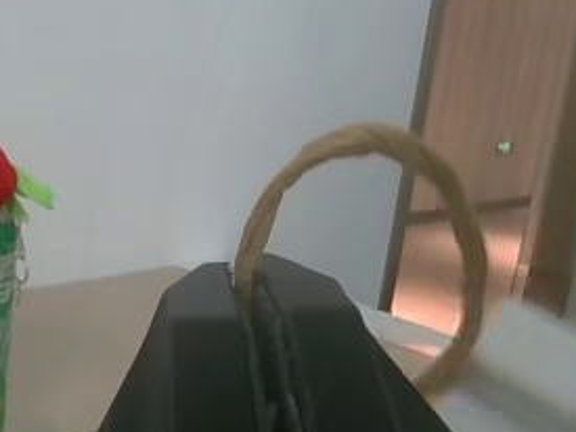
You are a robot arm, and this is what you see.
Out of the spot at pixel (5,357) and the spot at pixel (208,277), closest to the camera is the spot at pixel (208,277).
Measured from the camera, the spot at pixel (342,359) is 0.071 meters away.
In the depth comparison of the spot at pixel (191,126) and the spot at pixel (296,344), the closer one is the spot at pixel (296,344).
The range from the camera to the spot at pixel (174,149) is 0.909 meters.
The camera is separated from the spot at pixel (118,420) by 0.068 meters.
